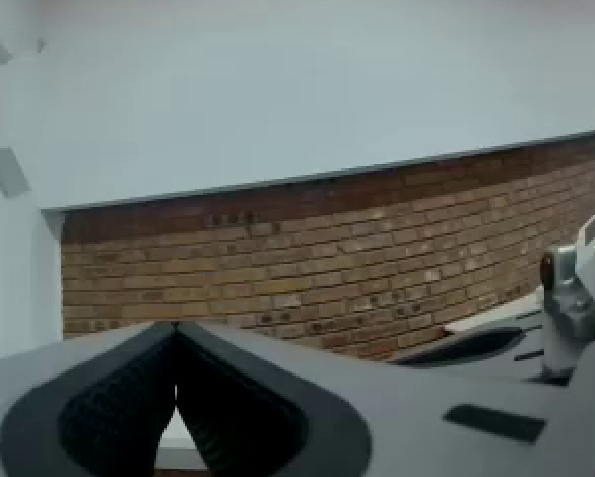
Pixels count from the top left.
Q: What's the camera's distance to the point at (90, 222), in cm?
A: 114.0 cm
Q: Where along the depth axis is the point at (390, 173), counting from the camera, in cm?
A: 139.5 cm
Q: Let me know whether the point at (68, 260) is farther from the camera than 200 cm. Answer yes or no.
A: no
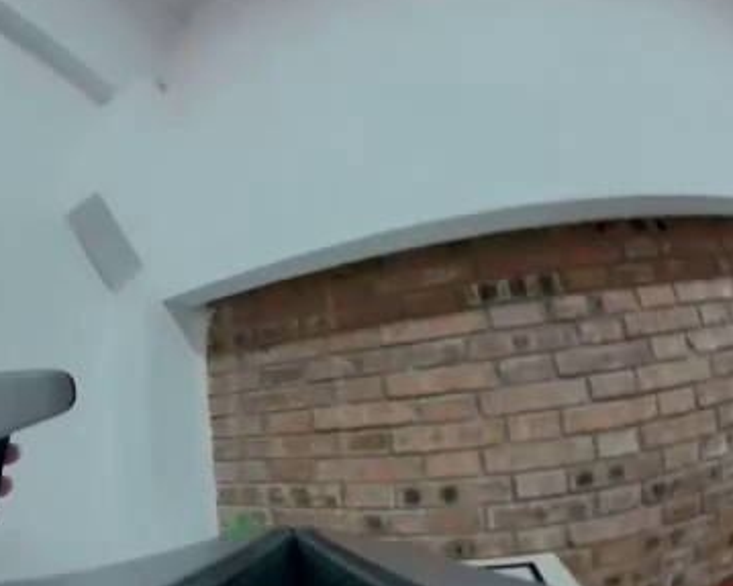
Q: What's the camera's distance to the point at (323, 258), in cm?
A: 67.1 cm
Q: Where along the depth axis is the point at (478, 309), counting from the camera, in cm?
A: 68.6 cm
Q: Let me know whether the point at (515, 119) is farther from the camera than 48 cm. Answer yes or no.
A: yes
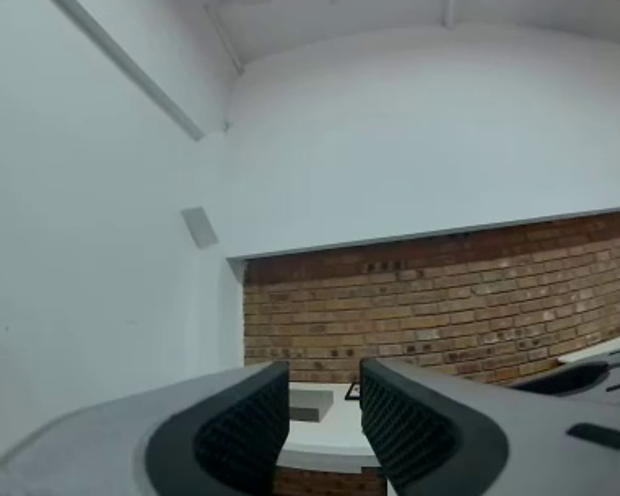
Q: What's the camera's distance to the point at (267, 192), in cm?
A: 132.6 cm
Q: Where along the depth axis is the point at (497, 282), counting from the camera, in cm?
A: 99.1 cm
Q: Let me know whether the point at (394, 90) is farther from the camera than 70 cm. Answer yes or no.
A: yes
